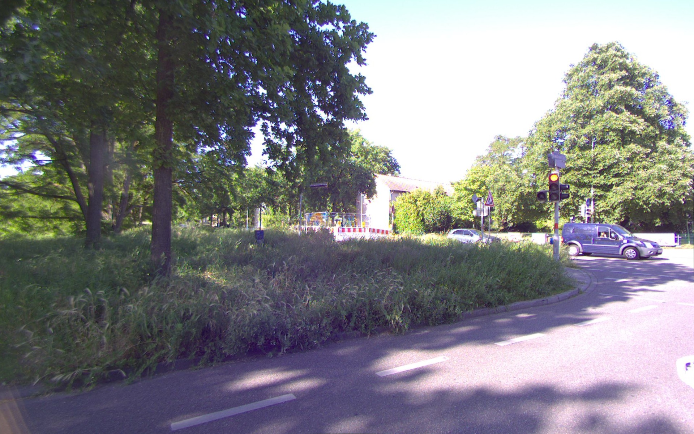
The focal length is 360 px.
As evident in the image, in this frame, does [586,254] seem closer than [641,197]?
Yes

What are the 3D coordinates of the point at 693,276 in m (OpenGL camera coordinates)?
(10.09, -1.61, -10.45)

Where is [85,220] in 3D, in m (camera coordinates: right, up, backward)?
(-8.88, -0.01, -11.97)

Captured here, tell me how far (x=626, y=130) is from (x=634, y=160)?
276 centimetres

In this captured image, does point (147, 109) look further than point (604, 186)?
No

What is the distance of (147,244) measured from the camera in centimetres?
546

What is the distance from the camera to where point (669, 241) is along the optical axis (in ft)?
88.2

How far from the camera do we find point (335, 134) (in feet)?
20.6

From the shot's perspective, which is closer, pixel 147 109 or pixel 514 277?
pixel 147 109

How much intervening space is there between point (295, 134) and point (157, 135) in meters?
2.57

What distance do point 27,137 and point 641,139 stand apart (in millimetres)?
41158

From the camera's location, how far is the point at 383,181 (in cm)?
5919

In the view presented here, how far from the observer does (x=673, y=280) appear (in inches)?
386

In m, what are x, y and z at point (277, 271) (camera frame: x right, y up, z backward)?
(-1.25, -0.86, -6.16)

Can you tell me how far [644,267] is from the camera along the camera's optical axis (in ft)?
41.8

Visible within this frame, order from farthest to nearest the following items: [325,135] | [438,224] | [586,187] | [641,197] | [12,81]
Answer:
[438,224] → [586,187] → [641,197] → [325,135] → [12,81]

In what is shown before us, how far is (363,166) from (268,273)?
2670cm

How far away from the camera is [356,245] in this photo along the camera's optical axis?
911cm

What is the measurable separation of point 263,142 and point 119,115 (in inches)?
104

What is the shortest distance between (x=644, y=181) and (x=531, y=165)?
29.8 ft

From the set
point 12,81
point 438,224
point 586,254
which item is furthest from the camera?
point 438,224

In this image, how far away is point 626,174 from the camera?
26.8 m

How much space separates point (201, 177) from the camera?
3162cm
